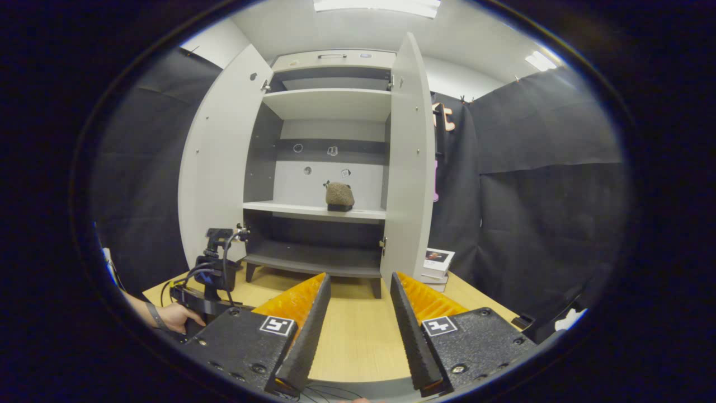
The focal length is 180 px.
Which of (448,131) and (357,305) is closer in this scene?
(357,305)

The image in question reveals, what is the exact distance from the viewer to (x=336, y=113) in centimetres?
67.2

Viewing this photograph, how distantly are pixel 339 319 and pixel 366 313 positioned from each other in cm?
7.9

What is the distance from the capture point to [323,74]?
0.531 meters

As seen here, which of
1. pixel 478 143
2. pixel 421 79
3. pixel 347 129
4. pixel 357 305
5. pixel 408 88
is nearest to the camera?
pixel 421 79

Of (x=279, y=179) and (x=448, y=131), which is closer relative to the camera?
(x=279, y=179)

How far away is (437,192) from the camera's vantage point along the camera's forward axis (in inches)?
41.32

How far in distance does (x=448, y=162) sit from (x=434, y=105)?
0.494m

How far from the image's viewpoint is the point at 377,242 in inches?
28.40

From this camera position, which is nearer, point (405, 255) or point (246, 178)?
point (405, 255)

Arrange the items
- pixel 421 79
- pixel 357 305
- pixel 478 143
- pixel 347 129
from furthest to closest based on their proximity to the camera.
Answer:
pixel 478 143
pixel 347 129
pixel 357 305
pixel 421 79

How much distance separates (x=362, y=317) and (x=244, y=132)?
28.30 inches

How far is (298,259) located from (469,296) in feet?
2.110

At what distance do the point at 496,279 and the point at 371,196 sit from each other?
3.379 feet

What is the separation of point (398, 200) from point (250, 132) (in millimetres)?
533

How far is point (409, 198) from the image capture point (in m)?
0.322

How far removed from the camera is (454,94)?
3.352ft

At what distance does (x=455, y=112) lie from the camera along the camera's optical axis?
0.999 m

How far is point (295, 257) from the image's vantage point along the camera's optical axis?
540 millimetres

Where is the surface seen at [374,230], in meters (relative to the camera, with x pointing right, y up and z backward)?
(0.066, -0.114, -0.719)

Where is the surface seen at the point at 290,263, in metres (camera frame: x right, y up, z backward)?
(-0.205, -0.198, -0.489)

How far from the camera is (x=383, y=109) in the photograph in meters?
0.605

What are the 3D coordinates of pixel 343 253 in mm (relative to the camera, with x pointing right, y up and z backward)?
(-54, -192, -616)
